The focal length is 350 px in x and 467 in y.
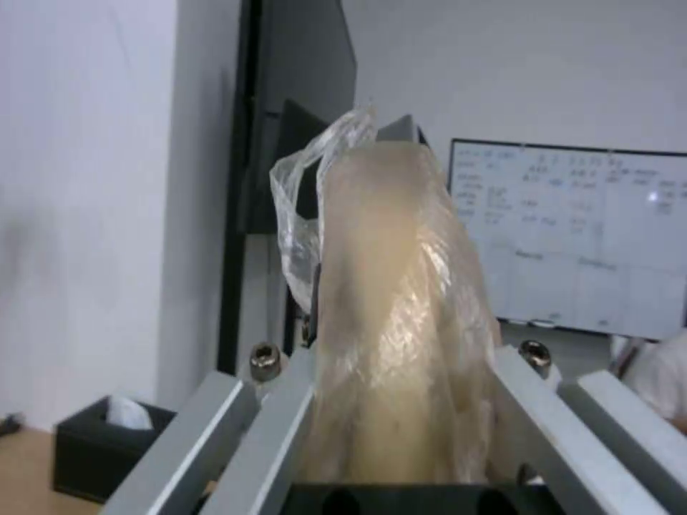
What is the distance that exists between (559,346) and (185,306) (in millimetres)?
2932

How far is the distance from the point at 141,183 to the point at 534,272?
278.0 cm

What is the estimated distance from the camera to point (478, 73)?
107.83 inches

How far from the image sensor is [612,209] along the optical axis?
8.650 feet

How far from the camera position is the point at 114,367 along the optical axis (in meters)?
0.757

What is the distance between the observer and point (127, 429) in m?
0.658

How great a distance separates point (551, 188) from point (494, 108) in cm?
63.7

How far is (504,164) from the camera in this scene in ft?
8.853

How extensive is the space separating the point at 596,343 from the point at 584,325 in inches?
8.48

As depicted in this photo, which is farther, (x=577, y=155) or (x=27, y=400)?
(x=577, y=155)

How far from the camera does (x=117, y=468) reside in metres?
0.609

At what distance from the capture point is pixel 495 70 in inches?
107.03

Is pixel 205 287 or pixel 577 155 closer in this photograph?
pixel 205 287

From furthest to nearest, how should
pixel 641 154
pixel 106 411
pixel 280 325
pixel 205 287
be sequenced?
pixel 641 154 > pixel 280 325 > pixel 205 287 > pixel 106 411

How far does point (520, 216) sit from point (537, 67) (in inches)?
33.96

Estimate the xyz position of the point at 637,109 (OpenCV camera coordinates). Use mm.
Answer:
(2181, -830, 2609)

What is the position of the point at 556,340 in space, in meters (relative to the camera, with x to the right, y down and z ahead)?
(1.697, 0.511, 2.821)

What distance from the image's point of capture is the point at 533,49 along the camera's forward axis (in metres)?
2.667

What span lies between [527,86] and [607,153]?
2.294 ft

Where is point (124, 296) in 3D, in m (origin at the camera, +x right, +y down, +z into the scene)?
(-0.475, 0.064, 0.744)

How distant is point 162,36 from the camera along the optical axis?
2.282ft

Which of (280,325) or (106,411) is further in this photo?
(280,325)

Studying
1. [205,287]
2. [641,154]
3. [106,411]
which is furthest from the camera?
[641,154]
